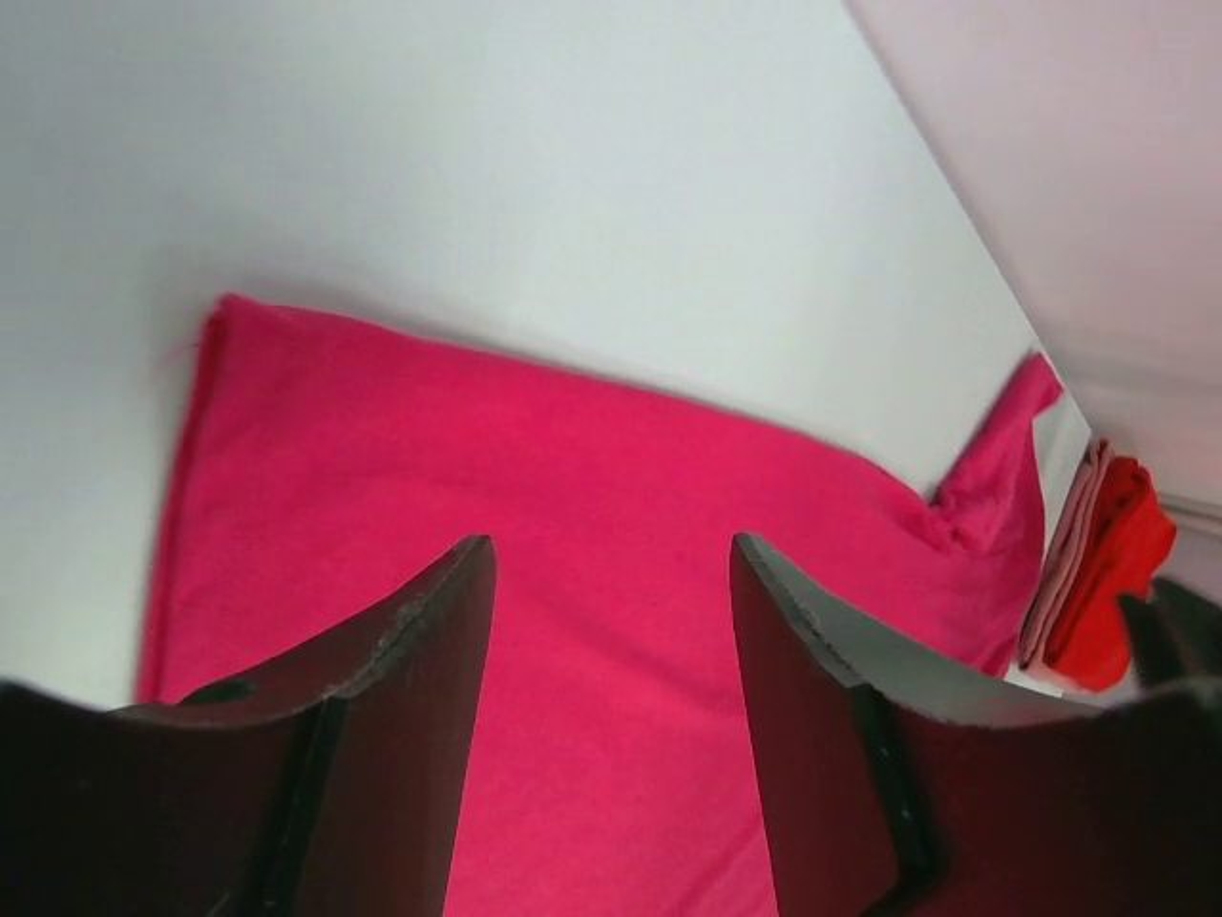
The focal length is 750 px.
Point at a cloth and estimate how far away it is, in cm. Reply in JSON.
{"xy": [1131, 539], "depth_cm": 65.9}
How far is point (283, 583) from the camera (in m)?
0.180
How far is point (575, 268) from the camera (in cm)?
21.8
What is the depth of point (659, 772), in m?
0.306
